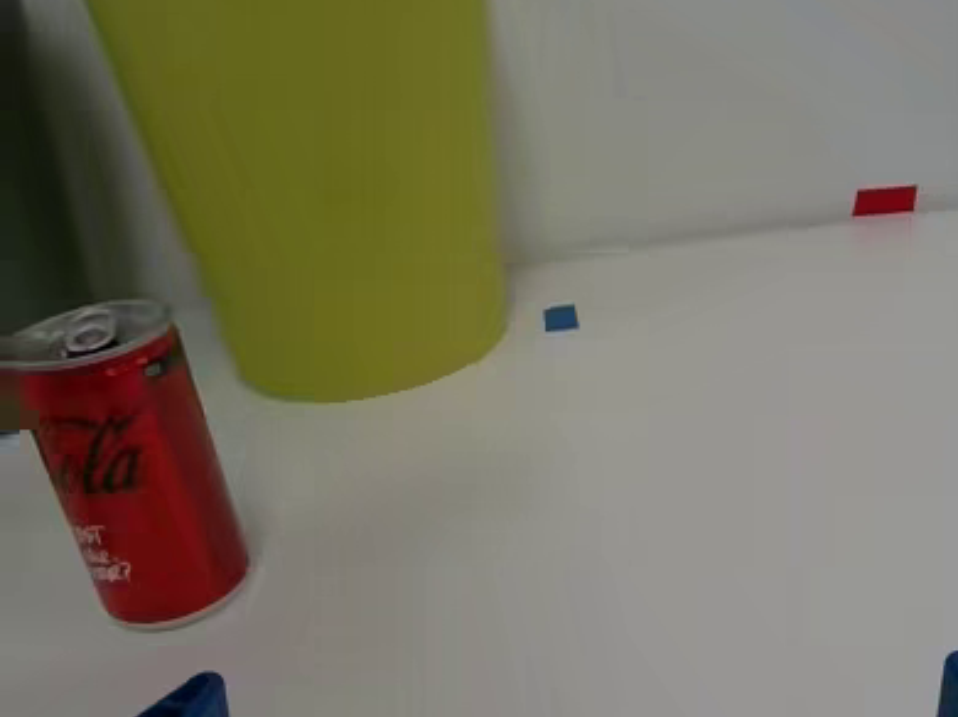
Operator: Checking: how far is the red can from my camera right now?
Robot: Approx. 11.9 inches.
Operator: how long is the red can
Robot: Approx. 4.4 inches.
